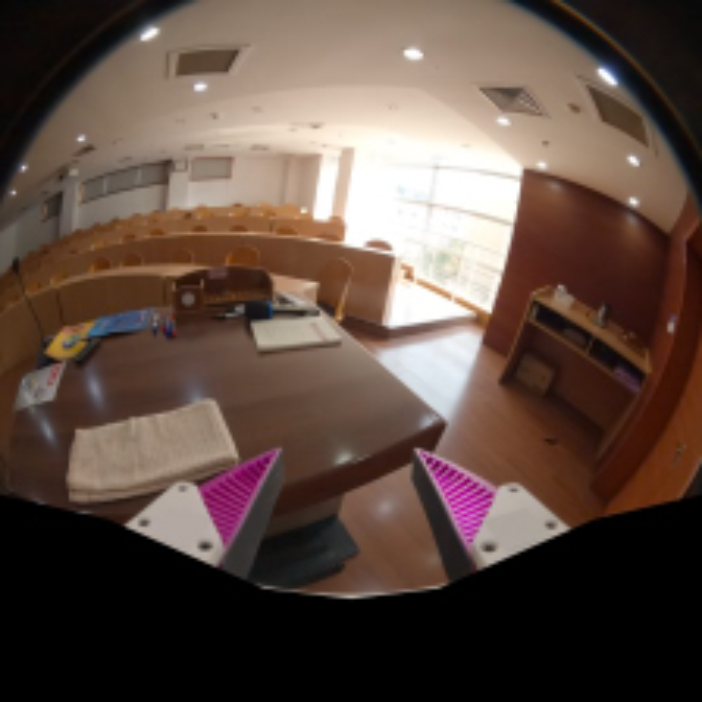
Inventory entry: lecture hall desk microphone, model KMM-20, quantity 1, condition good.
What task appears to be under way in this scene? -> Possibly handling or folding cloth on a desk
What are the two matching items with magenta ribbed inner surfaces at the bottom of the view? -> Gripper fingers
Which of these two is further from the camera: the spot near (314, 402), the spot at pixel (568, 440)? -> spot at pixel (568, 440)
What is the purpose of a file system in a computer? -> A file system organises how data is stored on and retrieved from a storage device.
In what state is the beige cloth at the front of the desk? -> The beige cloth is folded and lying flat.
What depth does the camera see the spot at pixel (164, 405) at (metres)? Just the number. -> 0.5
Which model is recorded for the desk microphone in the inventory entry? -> KMM-20
